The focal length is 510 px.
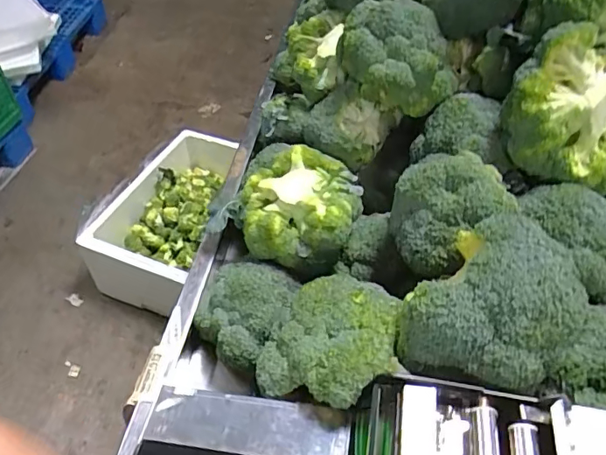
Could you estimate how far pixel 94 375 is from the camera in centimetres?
133.0

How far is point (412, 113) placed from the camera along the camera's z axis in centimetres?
55.7

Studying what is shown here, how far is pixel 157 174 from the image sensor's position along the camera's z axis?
157.7 cm

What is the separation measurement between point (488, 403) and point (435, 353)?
4.2 cm

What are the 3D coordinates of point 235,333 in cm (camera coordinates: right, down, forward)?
(-6.0, 9.5, 45.1)

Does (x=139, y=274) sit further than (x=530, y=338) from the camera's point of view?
Yes

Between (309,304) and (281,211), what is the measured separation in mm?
125

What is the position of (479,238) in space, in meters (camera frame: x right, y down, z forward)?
(0.119, 0.007, 0.340)

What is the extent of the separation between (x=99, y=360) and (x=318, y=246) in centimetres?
111.7

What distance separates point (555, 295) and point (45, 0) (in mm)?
2717

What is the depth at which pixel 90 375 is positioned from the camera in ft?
4.372

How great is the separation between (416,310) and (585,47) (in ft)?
1.008

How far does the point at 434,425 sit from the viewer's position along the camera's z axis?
0.997 feet

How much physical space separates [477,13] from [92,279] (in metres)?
1.322

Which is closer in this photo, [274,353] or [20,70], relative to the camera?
[274,353]

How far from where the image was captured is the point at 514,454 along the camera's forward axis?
28.5 centimetres

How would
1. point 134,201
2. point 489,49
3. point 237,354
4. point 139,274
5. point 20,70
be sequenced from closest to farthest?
point 237,354 → point 489,49 → point 139,274 → point 134,201 → point 20,70

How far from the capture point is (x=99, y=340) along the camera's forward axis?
140.8 cm

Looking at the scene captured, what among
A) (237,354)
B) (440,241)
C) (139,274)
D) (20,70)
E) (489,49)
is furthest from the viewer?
(20,70)

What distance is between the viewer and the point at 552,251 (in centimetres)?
32.4

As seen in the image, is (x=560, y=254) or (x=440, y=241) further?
(x=440, y=241)

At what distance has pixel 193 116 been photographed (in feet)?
7.409

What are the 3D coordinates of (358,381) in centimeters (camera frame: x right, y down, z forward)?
(3.6, 10.1, 33.0)
